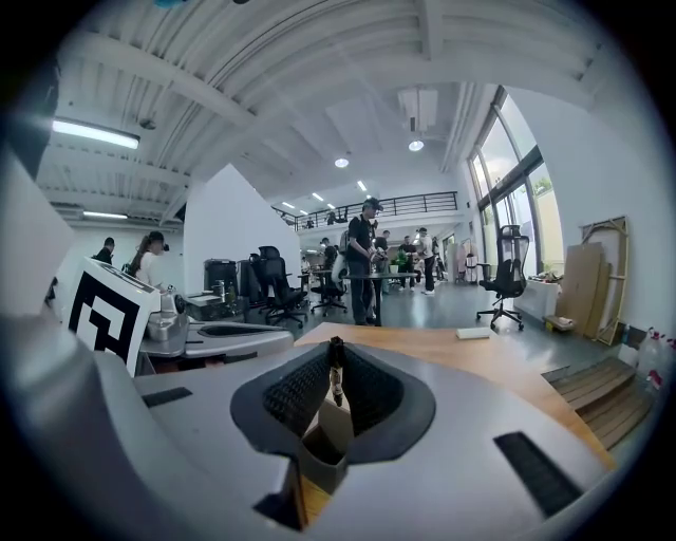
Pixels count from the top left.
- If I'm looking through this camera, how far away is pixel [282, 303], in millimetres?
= 1967
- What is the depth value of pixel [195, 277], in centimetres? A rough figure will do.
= 213
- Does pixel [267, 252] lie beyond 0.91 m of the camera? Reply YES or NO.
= YES.
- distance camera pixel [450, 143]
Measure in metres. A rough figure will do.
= 3.44
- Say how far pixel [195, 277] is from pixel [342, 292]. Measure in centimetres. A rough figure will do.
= 252
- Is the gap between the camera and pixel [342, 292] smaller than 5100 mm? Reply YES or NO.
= YES.
